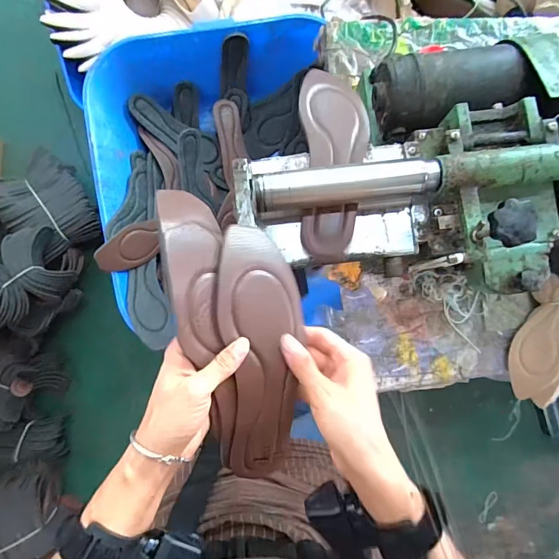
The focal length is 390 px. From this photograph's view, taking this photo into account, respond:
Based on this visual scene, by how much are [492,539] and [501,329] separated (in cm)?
95.7

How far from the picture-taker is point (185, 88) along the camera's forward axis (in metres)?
0.800

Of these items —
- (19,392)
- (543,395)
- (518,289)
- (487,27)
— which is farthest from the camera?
(19,392)

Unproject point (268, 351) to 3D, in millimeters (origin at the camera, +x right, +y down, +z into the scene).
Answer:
(-9, 62, 336)

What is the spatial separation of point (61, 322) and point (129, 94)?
748 mm

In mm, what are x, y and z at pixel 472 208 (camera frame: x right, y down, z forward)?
(186, -68, 378)

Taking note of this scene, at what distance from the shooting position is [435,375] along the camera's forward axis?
61.7 cm

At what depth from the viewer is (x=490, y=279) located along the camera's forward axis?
408 millimetres

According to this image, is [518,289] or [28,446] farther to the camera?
[28,446]

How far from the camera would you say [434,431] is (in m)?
1.275

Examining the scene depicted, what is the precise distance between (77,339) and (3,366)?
0.196 metres

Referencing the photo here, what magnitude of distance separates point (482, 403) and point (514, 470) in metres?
0.214

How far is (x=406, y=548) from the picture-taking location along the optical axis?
276 mm

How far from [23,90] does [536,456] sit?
201.7 cm

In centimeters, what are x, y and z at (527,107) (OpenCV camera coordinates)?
(25.2, -17.5, 39.9)

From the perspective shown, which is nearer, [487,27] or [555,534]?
[487,27]

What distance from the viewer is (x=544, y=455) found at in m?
1.212

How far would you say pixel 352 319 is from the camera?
61.1 centimetres

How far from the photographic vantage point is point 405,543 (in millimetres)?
276

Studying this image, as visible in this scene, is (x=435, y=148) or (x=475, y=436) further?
(x=475, y=436)

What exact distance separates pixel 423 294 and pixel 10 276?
1.010 m

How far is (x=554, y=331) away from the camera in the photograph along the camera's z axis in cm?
56.9

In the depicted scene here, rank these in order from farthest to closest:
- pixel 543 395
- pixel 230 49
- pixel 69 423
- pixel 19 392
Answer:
pixel 69 423 > pixel 19 392 > pixel 230 49 > pixel 543 395
